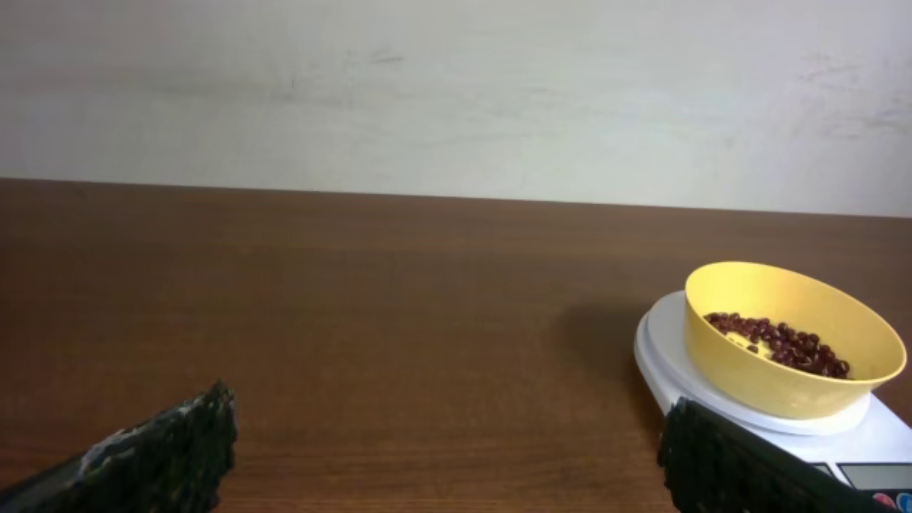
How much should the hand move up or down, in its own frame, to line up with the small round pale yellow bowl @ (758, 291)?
Move the gripper 4.0 in down.
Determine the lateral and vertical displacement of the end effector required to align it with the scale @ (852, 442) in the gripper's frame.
Shift 9.6 in right and 6.1 in down.
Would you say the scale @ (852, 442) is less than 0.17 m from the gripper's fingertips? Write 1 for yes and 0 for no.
0
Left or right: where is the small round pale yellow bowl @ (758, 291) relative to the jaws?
Right, I think.
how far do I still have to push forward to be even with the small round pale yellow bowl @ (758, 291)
Still 8.9 in.
